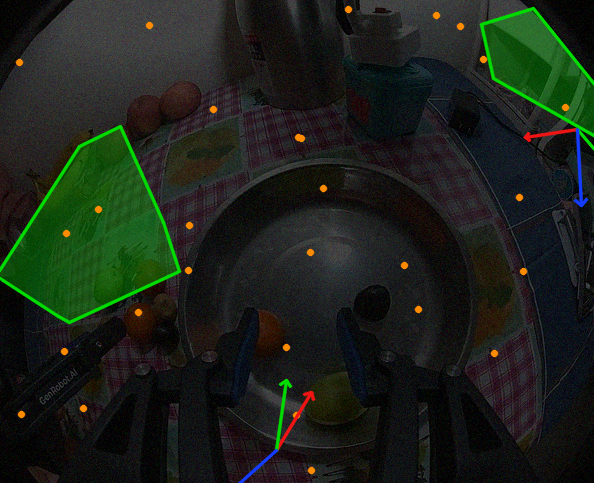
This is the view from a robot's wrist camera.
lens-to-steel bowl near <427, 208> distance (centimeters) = 16
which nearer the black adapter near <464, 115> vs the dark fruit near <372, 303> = dark fruit
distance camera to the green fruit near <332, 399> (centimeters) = 13
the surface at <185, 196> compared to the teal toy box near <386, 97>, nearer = teal toy box near <386, 97>
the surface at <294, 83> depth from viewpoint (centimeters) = 23
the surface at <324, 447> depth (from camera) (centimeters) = 12
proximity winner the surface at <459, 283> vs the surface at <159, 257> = surface at <459, 283>
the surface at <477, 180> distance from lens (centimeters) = 19
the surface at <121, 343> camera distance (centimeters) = 20
